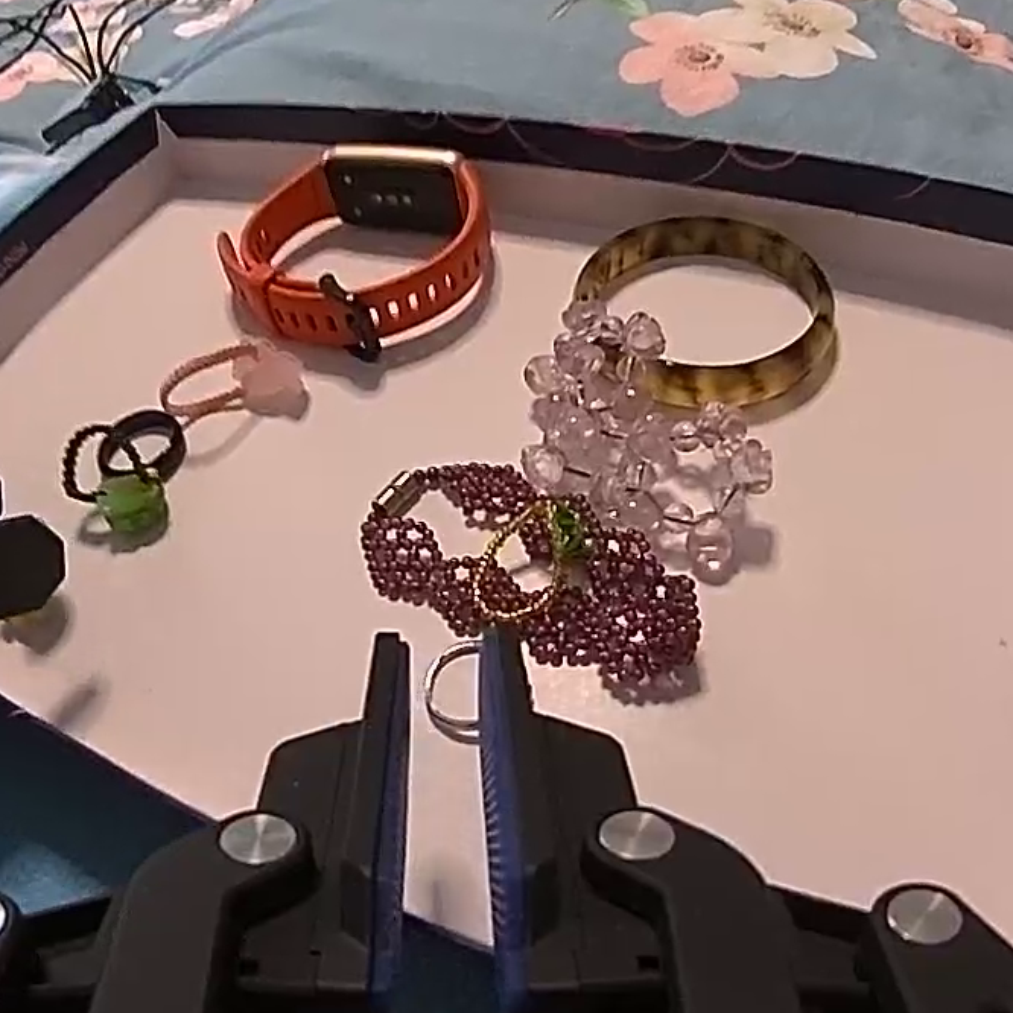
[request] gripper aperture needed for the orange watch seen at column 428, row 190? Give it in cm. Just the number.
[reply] 6.6
